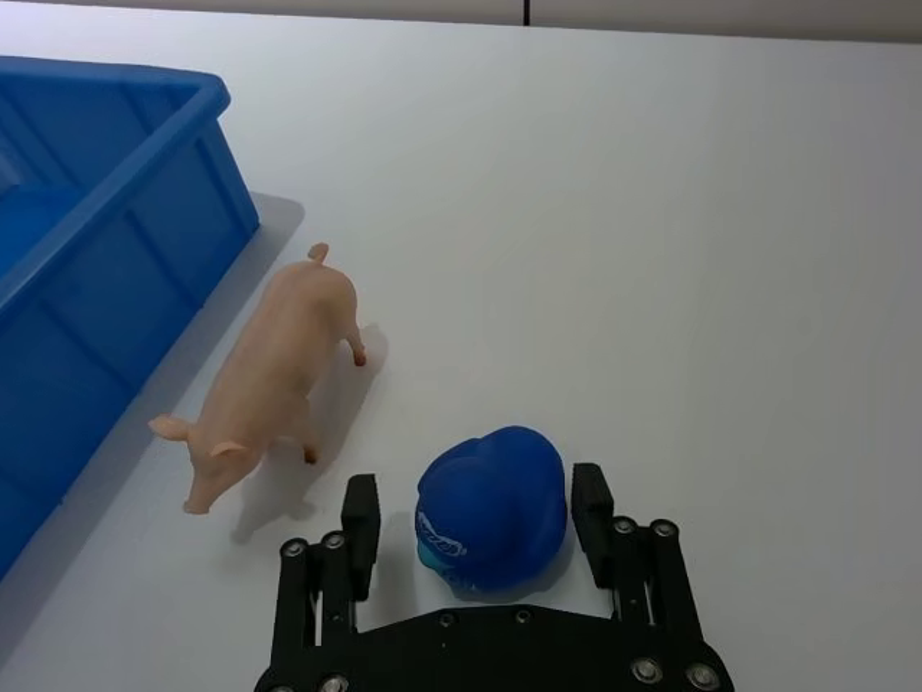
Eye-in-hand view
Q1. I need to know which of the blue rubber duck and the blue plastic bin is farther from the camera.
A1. The blue plastic bin

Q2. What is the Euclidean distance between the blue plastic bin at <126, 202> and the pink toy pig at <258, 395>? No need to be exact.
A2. Approximately 9 centimetres

